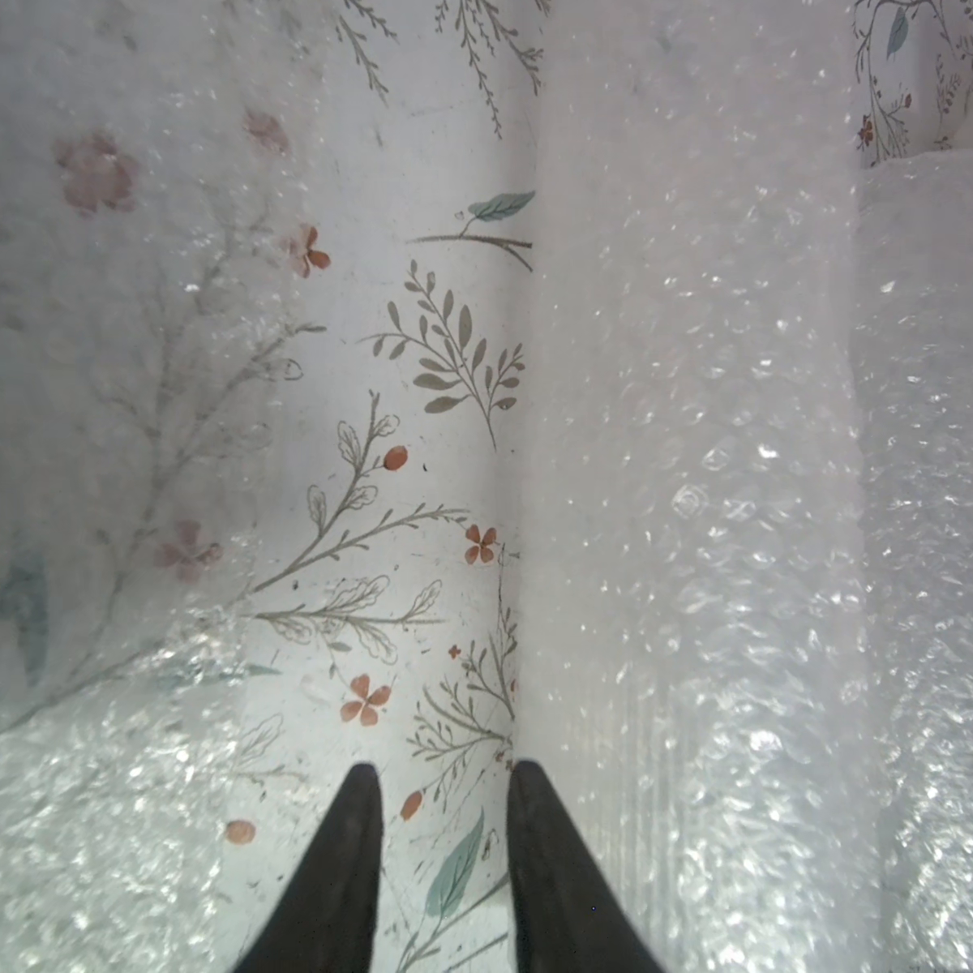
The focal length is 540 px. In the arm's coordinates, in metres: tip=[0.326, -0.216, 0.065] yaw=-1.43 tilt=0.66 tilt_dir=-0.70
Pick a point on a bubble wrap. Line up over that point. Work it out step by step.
Bubble wrap: at (691, 505)
Where the gripper would land: (344, 673)
Gap right in the picture ≈ 0.055 m
Gap up in the picture ≈ 0.045 m
Picture right, in the arm's axes = (cos(yaw), sin(yaw)) = (cos(-1.43), sin(-1.43)) = (0.140, -0.990)
Picture up, in the arm's axes = (-sin(yaw), cos(yaw)) = (0.990, 0.140)
Move = gap right × picture right + gap up × picture up = 0.055 × (0.140, -0.990) + 0.045 × (0.990, 0.140) = (0.052, -0.048) m
Target = tip + move = (0.326, -0.216) + (0.052, -0.048) = (0.378, -0.264) m
Distance to move = √(0.052² + (-0.048)²) = 0.071 m
Lined up to begin with (within 0.02 m)? 0.071 ≥ 0.02, so no
